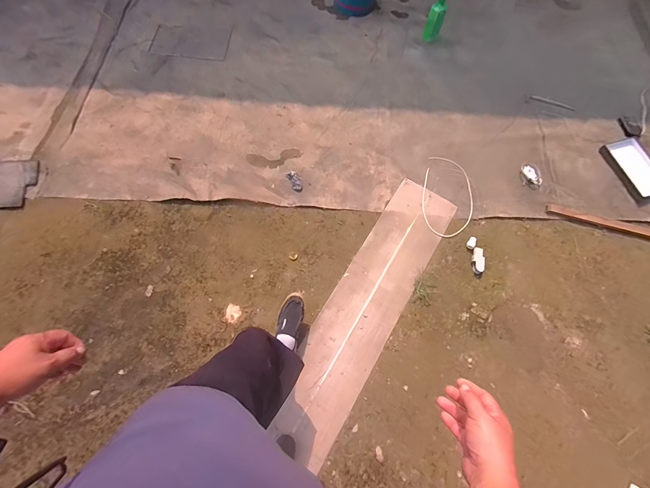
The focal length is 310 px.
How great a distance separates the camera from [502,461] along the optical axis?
36.4 centimetres

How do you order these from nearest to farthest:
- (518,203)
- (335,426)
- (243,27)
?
(335,426), (518,203), (243,27)

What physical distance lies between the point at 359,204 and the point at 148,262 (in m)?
0.960

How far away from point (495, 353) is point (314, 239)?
0.874 m

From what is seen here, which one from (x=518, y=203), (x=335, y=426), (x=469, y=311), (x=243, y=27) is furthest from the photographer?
(x=243, y=27)

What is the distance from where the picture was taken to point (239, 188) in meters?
1.443

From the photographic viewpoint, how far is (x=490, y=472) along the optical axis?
0.361 meters

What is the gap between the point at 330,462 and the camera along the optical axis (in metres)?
1.098

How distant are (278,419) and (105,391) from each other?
2.140ft

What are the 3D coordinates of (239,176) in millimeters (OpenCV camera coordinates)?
(-403, -323, 1457)

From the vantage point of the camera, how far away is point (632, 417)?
3.689ft

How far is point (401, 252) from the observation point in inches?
53.26

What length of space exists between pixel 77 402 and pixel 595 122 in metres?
2.653

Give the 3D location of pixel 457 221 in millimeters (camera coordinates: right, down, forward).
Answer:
(617, -106, 1407)

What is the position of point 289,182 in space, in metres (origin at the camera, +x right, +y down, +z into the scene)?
(-0.167, -0.294, 1.445)

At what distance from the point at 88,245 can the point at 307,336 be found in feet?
3.336

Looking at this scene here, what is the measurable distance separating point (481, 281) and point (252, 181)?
1121 millimetres

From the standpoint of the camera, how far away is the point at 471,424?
1.350 feet

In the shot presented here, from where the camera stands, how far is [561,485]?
1072 millimetres

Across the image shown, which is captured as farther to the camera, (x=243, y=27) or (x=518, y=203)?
(x=243, y=27)

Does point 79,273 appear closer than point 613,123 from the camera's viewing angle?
Yes

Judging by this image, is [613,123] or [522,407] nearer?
[522,407]

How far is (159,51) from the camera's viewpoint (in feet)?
5.393
